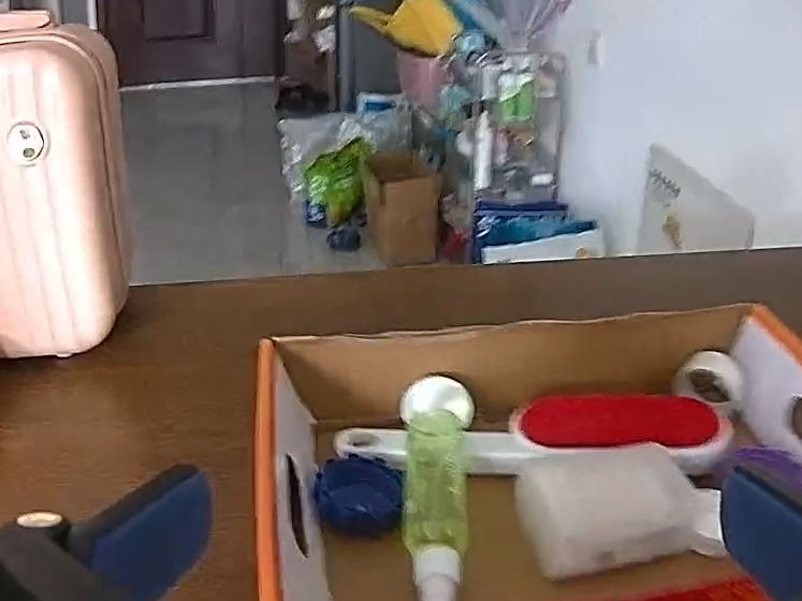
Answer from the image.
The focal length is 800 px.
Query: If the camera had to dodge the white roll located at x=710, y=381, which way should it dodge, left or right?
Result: left
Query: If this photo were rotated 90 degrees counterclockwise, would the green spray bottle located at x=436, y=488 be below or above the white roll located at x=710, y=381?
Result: below
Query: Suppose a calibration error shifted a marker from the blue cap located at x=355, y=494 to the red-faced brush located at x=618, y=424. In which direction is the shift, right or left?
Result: right
